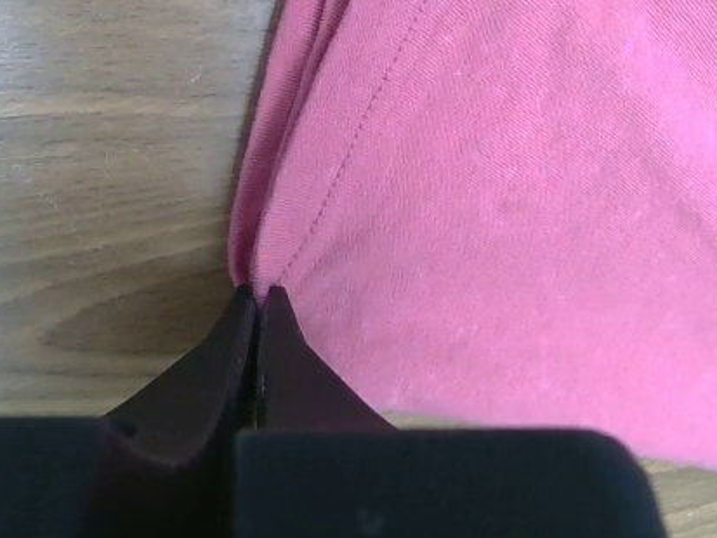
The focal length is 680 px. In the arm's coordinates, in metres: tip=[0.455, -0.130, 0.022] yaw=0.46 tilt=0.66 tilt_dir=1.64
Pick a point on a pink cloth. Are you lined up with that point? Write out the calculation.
Pink cloth: at (540, 183)
Spot straight below the gripper: (256, 295)
Offset right in the image ≈ 0.071 m
Offset up in the image ≈ 0.022 m
Image right, in the arm's axes = (cos(yaw), sin(yaw)) = (cos(0.46), sin(0.46)) = (0.896, 0.444)
Image up, in the arm's axes = (-sin(yaw), cos(yaw)) = (-0.444, 0.896)
Move = offset right * image right + offset up * image up = 0.071 * (0.896, 0.444) + 0.022 * (-0.444, 0.896) = (0.054, 0.051) m
Target = tip + move = (0.455, -0.130) + (0.054, 0.051) = (0.509, -0.079) m
Distance to move = sqrt(0.054^2 + 0.051^2) = 0.074 m
Lined up (within 0.02 m)? 0.074 >= 0.02, so no
